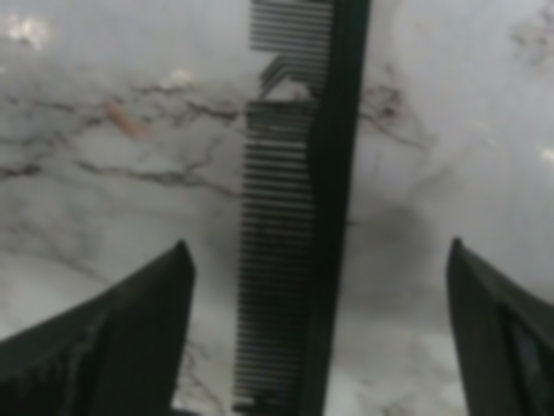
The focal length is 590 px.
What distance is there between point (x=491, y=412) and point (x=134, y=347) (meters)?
Straight line: 0.066 m.
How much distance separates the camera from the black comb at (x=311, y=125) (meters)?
Roughly 0.150 m from the viewpoint.
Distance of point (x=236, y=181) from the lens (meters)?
0.159 m or so.
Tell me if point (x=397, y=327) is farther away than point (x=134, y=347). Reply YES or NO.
YES
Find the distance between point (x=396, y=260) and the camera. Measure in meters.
Close to 0.164 m.
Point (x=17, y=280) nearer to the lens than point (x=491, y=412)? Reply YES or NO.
NO
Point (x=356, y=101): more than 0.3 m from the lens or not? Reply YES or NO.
NO
